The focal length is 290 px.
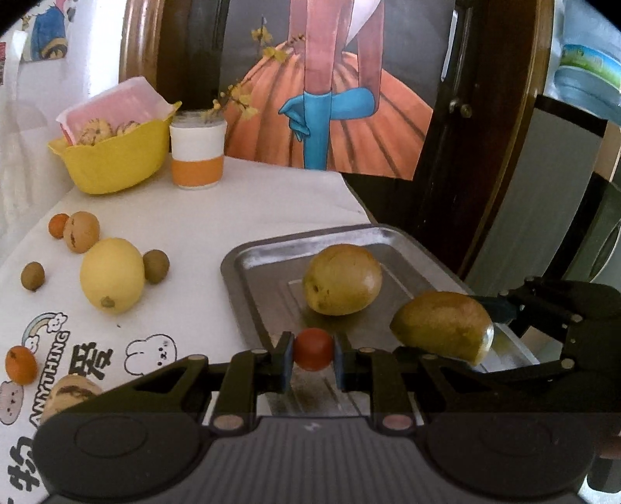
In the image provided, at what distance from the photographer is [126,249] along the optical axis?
18.1 cm

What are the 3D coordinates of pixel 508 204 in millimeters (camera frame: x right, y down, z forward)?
(512, -172, 614)

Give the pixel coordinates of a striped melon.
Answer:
(65,395)

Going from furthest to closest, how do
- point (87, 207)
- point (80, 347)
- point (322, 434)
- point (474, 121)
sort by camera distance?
1. point (474, 121)
2. point (87, 207)
3. point (80, 347)
4. point (322, 434)

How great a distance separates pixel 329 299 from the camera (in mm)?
195

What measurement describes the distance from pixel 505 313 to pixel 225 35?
2.434 ft

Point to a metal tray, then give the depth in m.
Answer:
(255,267), 0.259 m

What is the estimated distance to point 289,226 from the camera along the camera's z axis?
1.077ft

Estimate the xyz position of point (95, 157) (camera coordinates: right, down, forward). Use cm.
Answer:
(-27.1, -14.0, 26.3)

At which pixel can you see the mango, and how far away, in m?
(443, 323), 0.148 m

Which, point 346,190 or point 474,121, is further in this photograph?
point 474,121

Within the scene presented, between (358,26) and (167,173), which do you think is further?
(358,26)

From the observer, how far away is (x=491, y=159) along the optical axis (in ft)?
2.118

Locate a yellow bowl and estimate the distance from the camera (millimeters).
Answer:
(116,156), 281 millimeters

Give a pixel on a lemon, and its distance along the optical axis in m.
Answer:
(111, 274), 0.165 m

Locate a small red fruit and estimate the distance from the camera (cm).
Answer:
(313, 347), 14.1 cm

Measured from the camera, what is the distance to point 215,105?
30.4 cm

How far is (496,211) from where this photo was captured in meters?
0.654

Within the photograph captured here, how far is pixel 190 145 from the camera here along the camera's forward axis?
1.086 ft

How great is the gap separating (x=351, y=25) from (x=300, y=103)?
25.5 centimetres

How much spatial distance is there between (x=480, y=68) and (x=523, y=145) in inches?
11.63

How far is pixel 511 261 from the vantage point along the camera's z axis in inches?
24.22

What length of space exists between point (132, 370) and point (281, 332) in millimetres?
111
